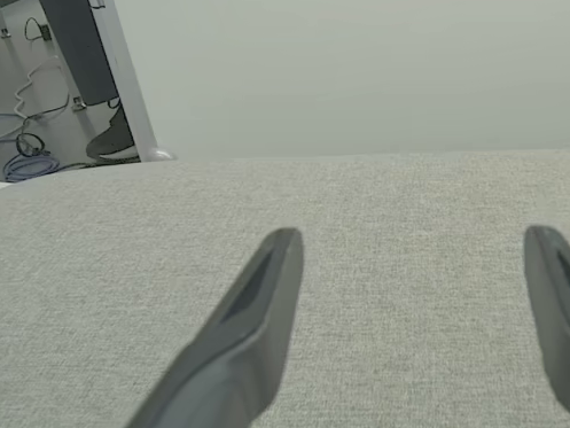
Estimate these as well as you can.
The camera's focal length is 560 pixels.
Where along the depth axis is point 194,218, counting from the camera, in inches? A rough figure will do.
The camera is 14 in from point 194,218.
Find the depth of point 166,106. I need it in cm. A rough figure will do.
I'd say 72 cm.
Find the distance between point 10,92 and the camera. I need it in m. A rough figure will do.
Somewhere near 1.86 m.
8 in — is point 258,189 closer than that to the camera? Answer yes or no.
no
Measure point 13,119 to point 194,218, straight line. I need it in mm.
Best guess: 1450 mm.
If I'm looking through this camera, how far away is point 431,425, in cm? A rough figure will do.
Estimated at 21 cm.
